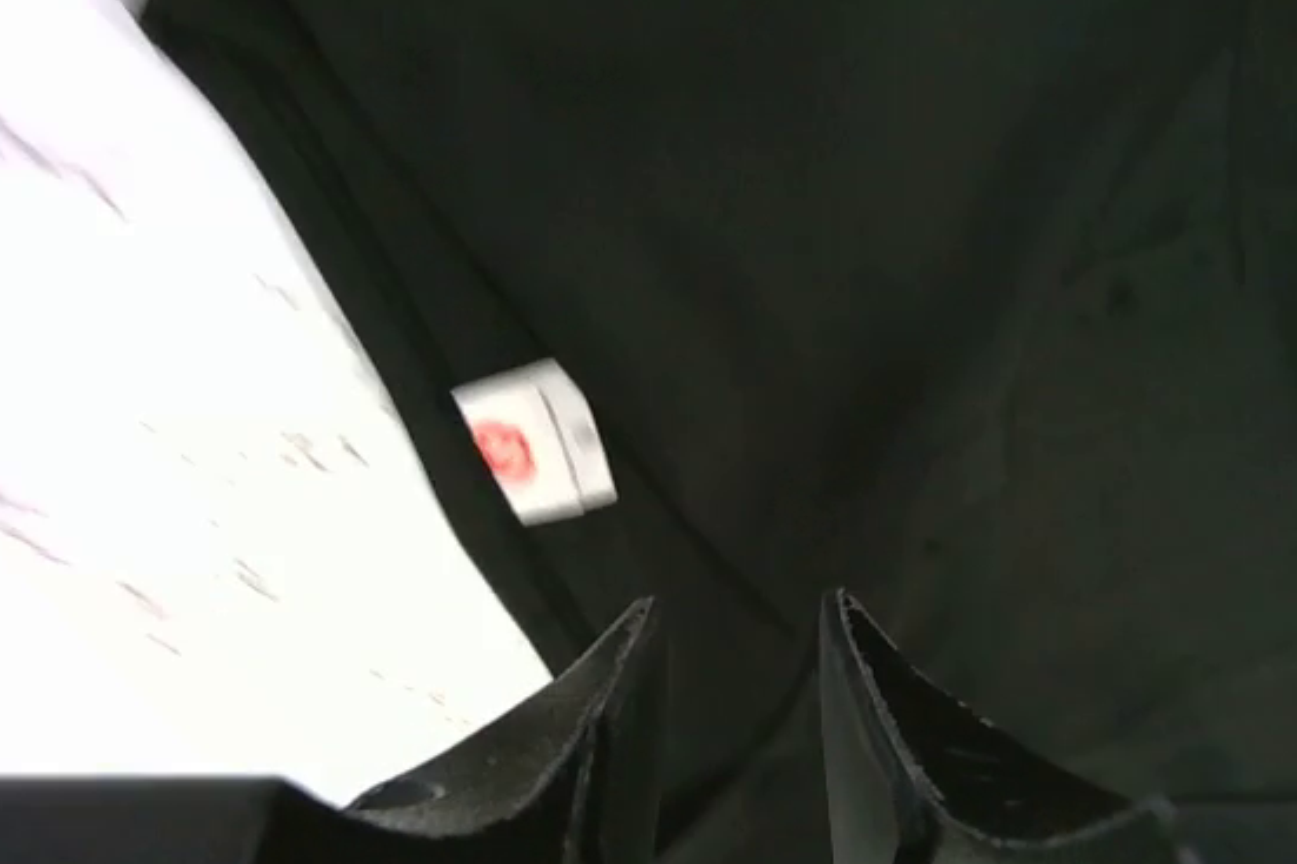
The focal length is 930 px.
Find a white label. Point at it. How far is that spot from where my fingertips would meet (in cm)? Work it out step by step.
Where the fingertips would meet: pixel (739, 618), depth ≈ 14.9 cm
White label: pixel (530, 417), depth ≈ 19.6 cm
Ahead = object depth - fingertip depth = 19.6 - 14.9 = 4.7 cm
Right of the fingertips ≈ -4.5 cm
Down from the fingertips ≈ -3.7 cm
Distance = sqrt(ahead^2 + right^2 + down^2) = sqrt(4.7^2 + (-4.5)^2 + (-3.7)^2) = 7.5 cm
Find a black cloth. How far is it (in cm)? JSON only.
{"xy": [1022, 288], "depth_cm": 20.1}
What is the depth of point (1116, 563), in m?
0.23
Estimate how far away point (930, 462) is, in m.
0.21
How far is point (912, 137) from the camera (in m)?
0.19
